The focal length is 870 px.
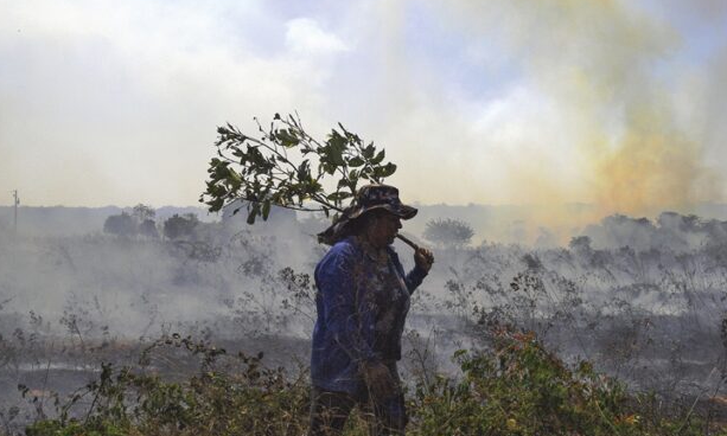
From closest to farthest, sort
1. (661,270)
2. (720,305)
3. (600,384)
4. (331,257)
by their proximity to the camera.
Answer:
(331,257)
(600,384)
(720,305)
(661,270)

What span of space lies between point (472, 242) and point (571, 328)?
24895 mm

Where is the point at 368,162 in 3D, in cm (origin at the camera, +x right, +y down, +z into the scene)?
(3, -28, 438)

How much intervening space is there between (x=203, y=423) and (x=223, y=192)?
81.8 inches

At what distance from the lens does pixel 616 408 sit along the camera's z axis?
5.18 metres

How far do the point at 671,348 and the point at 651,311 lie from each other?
4135mm

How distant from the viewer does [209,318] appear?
20.0 meters

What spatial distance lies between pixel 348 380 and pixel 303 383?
1.51 metres

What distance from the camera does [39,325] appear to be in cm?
1788

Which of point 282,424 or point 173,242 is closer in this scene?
point 282,424

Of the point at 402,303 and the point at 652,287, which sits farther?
the point at 652,287

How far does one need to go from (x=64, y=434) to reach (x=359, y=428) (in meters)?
2.52

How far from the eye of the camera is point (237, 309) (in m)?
20.4

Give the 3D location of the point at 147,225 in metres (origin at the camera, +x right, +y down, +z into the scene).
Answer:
(-8.95, 0.32, 36.56)

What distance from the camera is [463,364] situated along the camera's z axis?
17.1 ft

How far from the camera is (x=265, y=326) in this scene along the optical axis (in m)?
18.5

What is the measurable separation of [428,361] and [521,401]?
27.0ft

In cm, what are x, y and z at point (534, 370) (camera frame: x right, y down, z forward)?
(98, 87, 494)

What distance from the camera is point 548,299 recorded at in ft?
59.0

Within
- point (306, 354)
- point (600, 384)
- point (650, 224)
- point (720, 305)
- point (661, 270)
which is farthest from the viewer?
point (650, 224)

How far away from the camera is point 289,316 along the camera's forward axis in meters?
19.0

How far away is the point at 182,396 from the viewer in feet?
20.4

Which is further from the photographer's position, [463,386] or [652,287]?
[652,287]
